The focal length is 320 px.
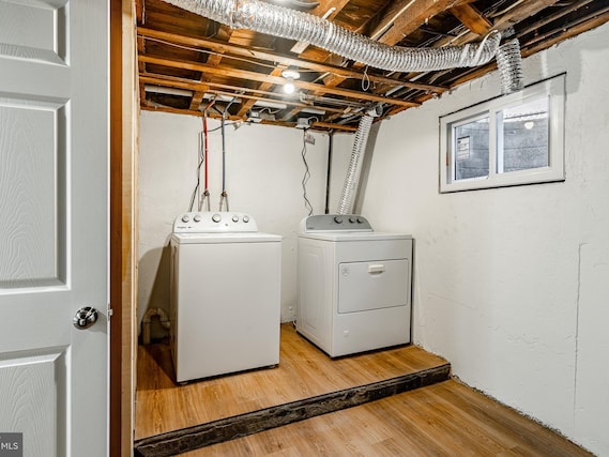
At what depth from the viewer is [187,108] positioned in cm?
290

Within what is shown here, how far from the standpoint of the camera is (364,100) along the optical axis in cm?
275

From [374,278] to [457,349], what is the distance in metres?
0.76

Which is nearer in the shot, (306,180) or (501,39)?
(501,39)

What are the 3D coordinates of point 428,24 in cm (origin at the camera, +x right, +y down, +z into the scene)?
(67, -112, 180)

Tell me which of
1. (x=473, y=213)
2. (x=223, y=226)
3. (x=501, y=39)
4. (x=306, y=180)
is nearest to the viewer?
(x=501, y=39)

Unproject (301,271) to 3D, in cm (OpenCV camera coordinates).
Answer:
(-3, 39, 292)

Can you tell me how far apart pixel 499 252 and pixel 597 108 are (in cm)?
89

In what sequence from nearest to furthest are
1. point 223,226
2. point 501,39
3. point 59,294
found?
point 59,294 → point 501,39 → point 223,226

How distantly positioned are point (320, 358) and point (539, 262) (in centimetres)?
157

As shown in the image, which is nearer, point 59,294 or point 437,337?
point 59,294

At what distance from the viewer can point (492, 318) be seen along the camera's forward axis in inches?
84.3

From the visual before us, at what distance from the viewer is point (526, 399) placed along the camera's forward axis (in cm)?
197

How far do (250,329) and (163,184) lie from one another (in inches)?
59.7

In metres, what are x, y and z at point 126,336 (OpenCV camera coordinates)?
(-0.69, 0.42, 1.22)

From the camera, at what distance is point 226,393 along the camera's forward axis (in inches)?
77.5

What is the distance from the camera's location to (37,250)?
1.03 metres

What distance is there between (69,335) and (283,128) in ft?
8.72

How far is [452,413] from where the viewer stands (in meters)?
2.01

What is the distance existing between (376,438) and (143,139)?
109 inches

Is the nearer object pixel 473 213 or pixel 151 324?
pixel 473 213

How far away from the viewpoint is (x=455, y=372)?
2415mm

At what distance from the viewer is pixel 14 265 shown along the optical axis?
1002 mm
